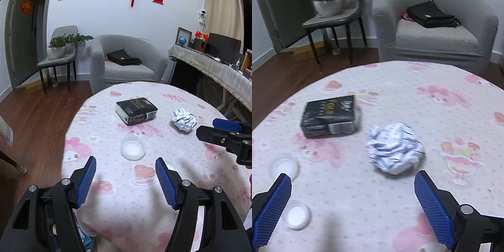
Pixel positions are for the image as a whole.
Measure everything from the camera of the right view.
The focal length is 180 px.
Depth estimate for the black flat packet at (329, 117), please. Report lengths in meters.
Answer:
The black flat packet at (329, 117) sits about 0.222 m away.
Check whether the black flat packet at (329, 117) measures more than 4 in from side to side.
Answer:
No
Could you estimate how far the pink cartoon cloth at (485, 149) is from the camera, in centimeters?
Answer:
I'd say 17.1 cm.
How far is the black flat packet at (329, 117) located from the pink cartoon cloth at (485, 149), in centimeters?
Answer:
~19.7 cm
